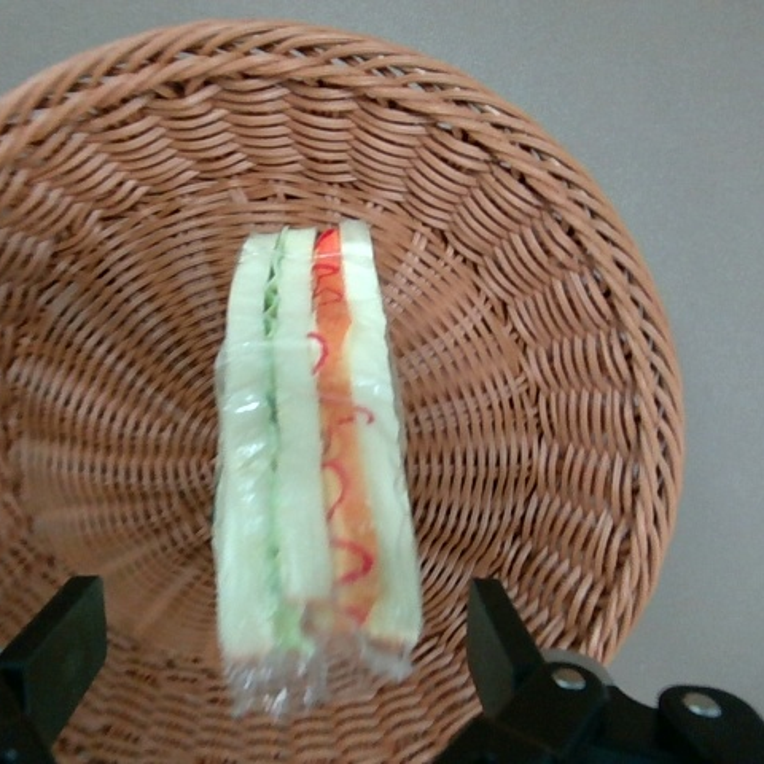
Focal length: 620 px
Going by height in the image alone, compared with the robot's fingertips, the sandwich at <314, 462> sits higher.
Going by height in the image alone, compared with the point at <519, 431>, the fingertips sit lower.
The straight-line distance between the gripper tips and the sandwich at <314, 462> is 0.034 m.
